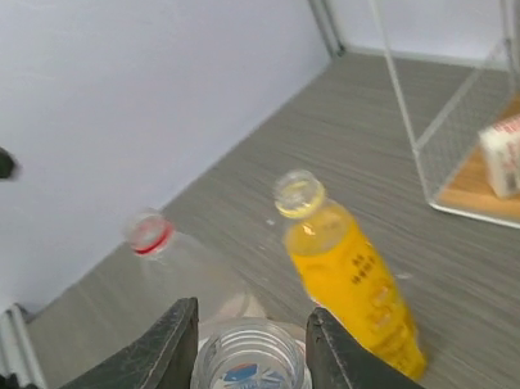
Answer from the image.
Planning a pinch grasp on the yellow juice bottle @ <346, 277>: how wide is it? 0.053 m.
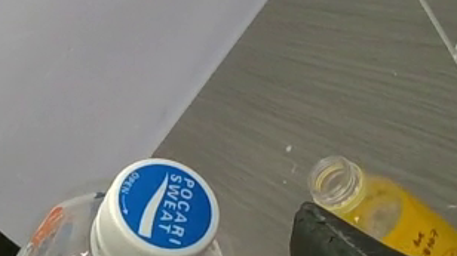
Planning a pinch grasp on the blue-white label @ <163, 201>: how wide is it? 0.024 m.
